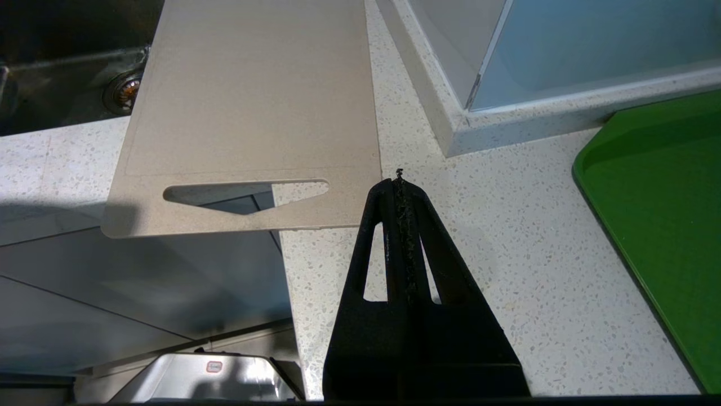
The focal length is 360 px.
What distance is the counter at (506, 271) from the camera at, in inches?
12.3 inches
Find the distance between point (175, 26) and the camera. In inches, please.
17.4 inches
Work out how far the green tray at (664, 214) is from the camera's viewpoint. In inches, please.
13.4 inches
